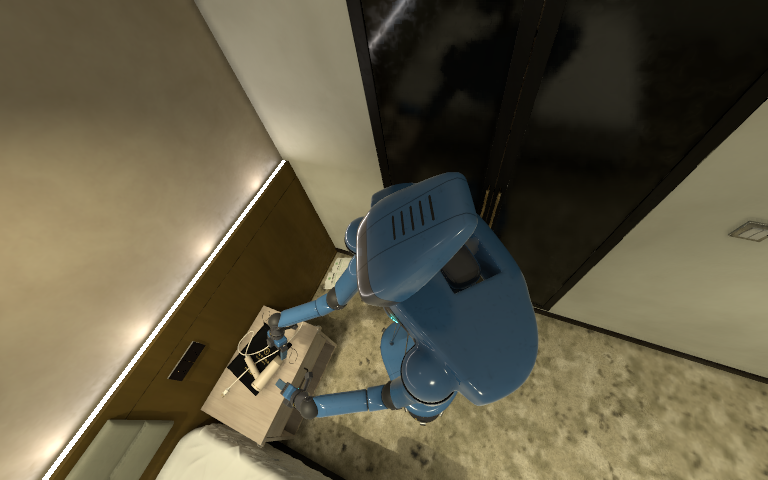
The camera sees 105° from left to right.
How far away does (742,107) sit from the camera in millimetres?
732

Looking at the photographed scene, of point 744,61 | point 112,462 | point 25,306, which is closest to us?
point 744,61

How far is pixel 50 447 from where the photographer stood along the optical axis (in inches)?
40.04

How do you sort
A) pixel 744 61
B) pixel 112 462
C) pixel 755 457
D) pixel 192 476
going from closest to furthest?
1. pixel 744 61
2. pixel 112 462
3. pixel 192 476
4. pixel 755 457

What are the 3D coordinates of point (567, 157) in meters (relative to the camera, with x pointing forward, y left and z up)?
(1.030, -0.634, 0.285)

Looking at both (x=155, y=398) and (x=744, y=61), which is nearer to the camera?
(x=744, y=61)

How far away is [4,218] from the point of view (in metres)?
0.787

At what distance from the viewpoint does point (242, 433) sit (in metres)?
1.478

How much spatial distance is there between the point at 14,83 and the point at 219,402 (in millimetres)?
1496

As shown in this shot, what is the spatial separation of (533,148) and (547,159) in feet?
0.226

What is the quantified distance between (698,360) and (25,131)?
10.368 ft

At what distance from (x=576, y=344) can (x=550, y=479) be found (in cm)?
78.6

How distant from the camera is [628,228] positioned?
1.176 metres

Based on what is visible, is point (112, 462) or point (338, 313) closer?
point (112, 462)

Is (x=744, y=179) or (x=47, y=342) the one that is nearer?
(x=744, y=179)

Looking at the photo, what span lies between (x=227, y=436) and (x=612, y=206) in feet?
6.745

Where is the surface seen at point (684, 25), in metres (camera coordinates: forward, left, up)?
(0.659, -0.664, 0.474)

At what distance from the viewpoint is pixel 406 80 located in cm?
102.0

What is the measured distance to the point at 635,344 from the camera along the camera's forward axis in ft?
6.258

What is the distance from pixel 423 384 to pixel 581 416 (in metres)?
1.696

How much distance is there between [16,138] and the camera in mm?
770

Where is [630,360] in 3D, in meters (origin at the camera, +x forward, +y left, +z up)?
(1.865, -1.543, -0.754)

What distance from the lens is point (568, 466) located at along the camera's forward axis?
164.3 centimetres
